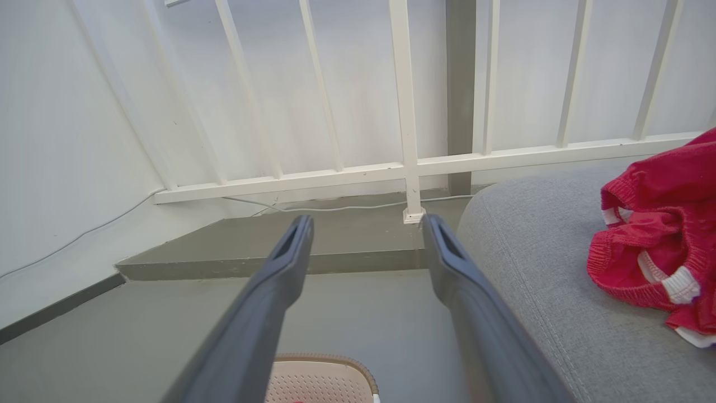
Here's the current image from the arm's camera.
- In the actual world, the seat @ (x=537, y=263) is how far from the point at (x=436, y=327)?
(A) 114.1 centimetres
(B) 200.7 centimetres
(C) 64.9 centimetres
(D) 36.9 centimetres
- (D)
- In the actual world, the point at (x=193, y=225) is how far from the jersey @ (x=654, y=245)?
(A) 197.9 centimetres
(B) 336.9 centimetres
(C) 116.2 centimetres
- (C)
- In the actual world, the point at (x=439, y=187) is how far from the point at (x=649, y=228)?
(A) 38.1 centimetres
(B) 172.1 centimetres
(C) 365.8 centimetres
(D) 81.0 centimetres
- (D)
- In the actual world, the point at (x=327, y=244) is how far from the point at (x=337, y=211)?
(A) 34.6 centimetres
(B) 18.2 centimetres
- (B)
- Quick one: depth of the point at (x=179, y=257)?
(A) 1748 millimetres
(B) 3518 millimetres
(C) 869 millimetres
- (C)
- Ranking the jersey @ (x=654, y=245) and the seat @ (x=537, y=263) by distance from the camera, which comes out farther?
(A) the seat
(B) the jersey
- (A)
